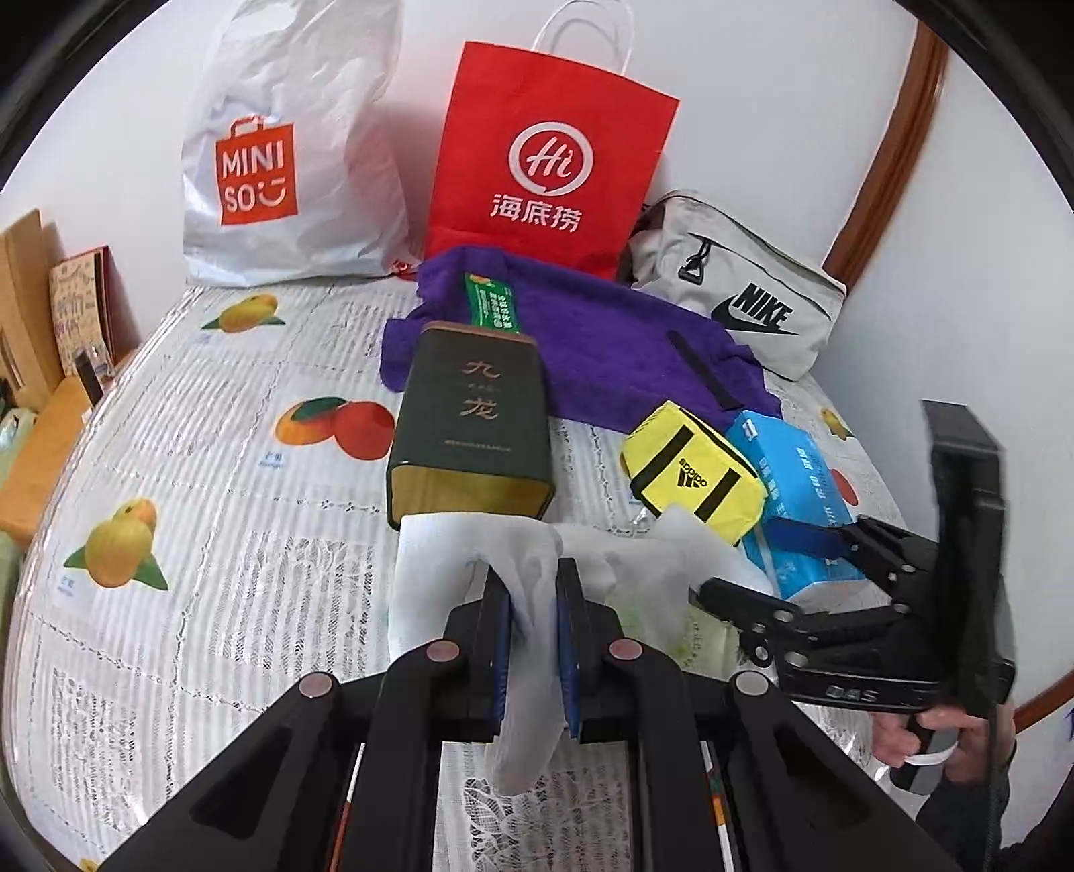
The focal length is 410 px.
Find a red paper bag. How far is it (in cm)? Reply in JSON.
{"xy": [550, 146], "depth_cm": 32.0}
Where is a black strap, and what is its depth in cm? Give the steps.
Pixel: (676, 443)
Edge pixels: (632, 492), (688, 428)
Span in the image = √((688 - 632)² + (492 - 428)²) = 85 px
Real span ≈ 6.0 cm
Distance = focal length × real span / span in the image = 410 × 6.0 / 85 = 28.9 cm
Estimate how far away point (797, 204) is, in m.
0.489
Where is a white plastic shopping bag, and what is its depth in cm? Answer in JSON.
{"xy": [293, 189], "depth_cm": 24.4}
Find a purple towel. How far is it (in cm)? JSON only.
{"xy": [617, 346], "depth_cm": 40.1}
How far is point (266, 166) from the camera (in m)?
0.217
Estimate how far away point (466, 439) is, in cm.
19.0
